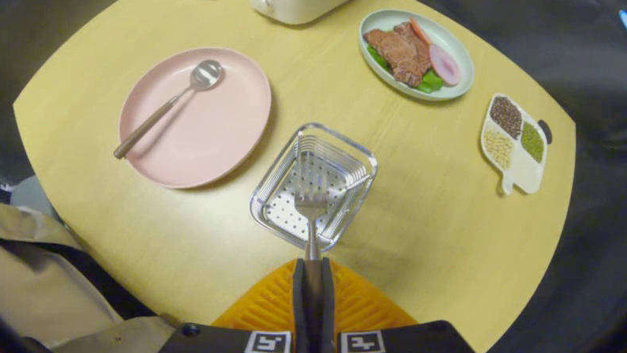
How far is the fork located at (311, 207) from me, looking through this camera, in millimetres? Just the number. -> 196
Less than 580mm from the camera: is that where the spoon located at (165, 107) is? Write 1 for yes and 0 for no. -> 1
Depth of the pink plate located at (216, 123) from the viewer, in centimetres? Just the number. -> 30.9
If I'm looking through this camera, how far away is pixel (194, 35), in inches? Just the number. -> 13.6
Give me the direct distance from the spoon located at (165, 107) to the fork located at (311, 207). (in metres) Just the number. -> 0.239
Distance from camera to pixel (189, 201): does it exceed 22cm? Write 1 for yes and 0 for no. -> 1
